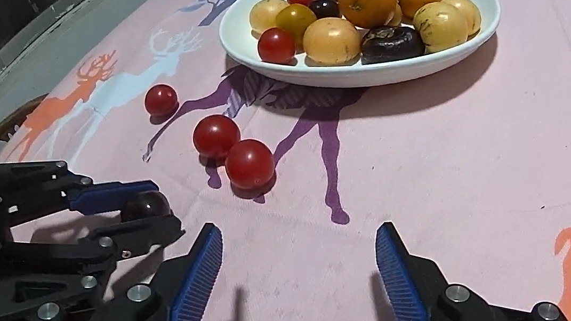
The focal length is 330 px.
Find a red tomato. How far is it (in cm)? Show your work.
Position in the image: (216, 133)
Opposite edges: (200, 153), (230, 118)
Span in the image = √((230 − 200)² + (153 − 118)²) = 46 px
Physical span ≈ 3.1 cm
Depth = focal length × physical span / span in the image = 330 × 3.1 / 46 = 22.2 cm
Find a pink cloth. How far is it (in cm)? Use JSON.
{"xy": [498, 152], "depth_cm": 16.9}
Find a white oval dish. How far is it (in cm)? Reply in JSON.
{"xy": [234, 32], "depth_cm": 28.7}
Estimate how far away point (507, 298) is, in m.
0.115
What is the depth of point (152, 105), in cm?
26.0
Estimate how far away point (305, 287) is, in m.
0.148
